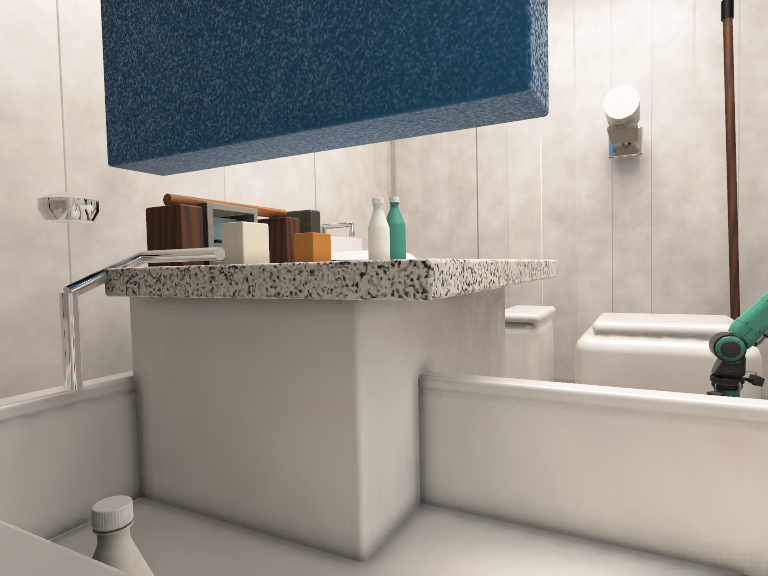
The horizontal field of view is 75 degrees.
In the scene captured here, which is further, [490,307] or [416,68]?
[490,307]

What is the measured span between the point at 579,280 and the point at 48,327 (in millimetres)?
2378

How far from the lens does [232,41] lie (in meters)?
0.62

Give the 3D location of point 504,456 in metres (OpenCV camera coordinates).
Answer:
(0.206, 0.287, 0.849)

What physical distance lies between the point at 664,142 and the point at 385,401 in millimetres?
2347

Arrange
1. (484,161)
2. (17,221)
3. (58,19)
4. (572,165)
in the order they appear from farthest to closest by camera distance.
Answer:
(484,161) > (572,165) > (58,19) > (17,221)

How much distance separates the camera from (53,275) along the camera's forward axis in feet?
4.49

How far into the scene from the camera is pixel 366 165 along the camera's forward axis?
2897 mm

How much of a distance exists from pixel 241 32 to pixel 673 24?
259.9cm

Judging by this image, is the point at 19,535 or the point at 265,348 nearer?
the point at 19,535

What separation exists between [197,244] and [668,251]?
2.31 m

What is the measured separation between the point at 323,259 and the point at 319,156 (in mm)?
1365

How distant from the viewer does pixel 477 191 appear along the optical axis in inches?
114.93

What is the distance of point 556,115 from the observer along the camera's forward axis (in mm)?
2695

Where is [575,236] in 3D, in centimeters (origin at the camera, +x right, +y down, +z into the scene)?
(103.2, -27.7, 268.0)

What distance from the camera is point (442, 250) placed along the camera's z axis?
3039 mm

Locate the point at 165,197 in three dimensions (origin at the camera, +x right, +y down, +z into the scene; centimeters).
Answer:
(-46.1, -19.1, 105.0)

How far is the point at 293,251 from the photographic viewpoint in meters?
1.34

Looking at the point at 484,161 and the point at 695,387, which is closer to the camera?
the point at 695,387

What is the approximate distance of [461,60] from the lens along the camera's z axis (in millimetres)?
482

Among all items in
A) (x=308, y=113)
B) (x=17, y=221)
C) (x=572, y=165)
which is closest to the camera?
(x=308, y=113)

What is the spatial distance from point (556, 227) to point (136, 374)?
2316mm

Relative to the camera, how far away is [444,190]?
3.01 meters
